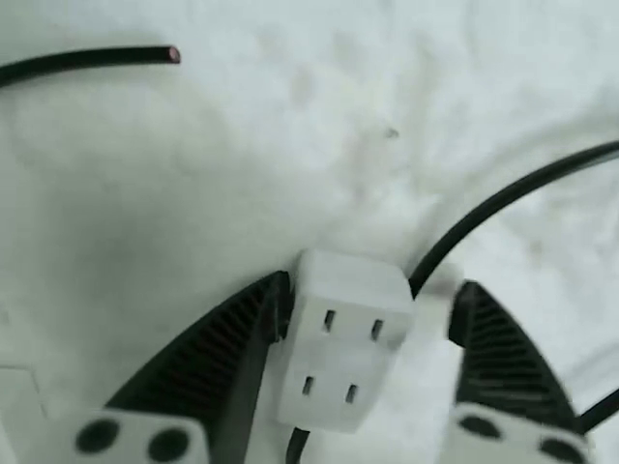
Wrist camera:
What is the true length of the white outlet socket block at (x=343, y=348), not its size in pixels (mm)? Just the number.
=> 57
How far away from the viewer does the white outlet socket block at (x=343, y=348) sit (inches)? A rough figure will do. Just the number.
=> 5
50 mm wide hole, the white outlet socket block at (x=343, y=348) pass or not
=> yes
